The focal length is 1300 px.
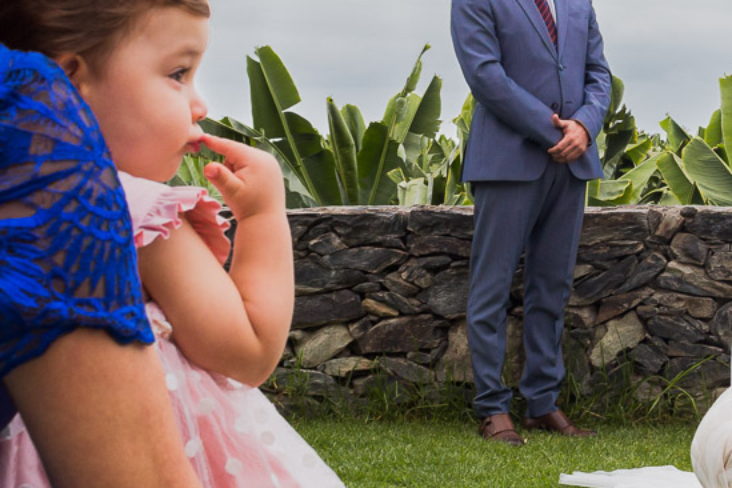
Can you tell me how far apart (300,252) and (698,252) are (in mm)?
2153

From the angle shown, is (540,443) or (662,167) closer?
(540,443)

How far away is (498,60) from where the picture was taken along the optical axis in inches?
249

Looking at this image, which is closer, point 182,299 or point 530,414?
point 182,299

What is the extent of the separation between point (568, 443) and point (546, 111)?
1.59 m

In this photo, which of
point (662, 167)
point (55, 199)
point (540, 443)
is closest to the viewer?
point (55, 199)

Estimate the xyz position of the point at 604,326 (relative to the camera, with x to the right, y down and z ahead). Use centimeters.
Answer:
(127, 44, 691)

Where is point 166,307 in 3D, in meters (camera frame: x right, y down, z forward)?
(-0.19, 0.06, 1.30)

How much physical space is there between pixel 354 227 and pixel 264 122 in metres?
1.84

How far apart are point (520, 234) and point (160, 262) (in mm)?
5220

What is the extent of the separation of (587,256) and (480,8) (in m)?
1.49

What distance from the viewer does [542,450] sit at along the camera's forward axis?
603cm

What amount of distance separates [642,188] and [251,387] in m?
8.25

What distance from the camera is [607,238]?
22.6ft

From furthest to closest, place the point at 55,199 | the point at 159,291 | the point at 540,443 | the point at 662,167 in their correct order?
1. the point at 662,167
2. the point at 540,443
3. the point at 159,291
4. the point at 55,199

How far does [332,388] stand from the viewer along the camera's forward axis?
718 cm

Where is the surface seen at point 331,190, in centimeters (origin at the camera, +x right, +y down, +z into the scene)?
(-22, -36, 868)

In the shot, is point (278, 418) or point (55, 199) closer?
point (55, 199)

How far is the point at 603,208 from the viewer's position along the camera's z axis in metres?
7.06

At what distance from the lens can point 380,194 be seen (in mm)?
8616

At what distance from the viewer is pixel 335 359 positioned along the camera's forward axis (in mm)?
7212

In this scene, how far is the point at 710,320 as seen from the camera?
22.3ft

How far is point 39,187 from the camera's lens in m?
0.94
